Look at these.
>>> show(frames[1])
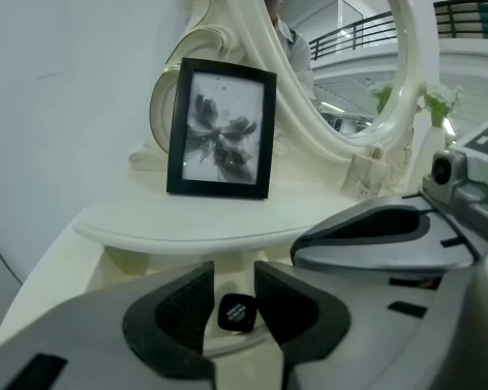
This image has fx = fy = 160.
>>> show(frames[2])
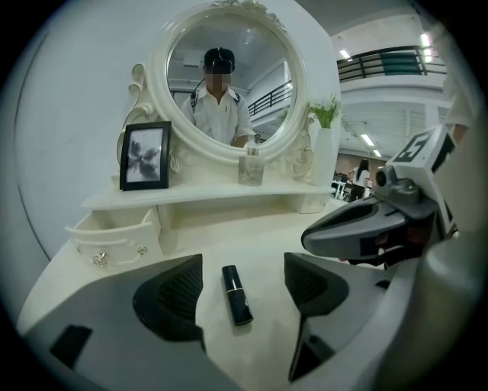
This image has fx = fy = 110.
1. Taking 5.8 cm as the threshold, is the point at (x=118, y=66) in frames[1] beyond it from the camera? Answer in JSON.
{"answer": true}
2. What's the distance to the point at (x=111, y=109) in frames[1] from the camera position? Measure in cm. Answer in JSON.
{"answer_cm": 17}
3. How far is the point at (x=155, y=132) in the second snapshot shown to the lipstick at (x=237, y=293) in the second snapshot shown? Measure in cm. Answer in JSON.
{"answer_cm": 33}
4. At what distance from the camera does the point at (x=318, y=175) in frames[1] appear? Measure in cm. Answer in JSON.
{"answer_cm": 29}
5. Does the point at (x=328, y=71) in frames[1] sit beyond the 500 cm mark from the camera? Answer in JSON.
{"answer": false}
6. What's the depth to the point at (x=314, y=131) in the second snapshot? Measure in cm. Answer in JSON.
{"answer_cm": 37}
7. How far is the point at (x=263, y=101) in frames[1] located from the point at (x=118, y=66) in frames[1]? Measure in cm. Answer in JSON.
{"answer_cm": 22}
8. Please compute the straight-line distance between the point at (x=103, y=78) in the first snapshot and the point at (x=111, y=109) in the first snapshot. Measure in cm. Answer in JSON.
{"answer_cm": 5}
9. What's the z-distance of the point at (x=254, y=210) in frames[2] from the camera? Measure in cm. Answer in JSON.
{"answer_cm": 37}
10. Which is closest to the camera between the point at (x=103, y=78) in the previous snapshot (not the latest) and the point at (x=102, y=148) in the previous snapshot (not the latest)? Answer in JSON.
{"answer": "point at (x=103, y=78) in the previous snapshot (not the latest)"}
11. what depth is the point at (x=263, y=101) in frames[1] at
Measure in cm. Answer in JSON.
{"answer_cm": 16}
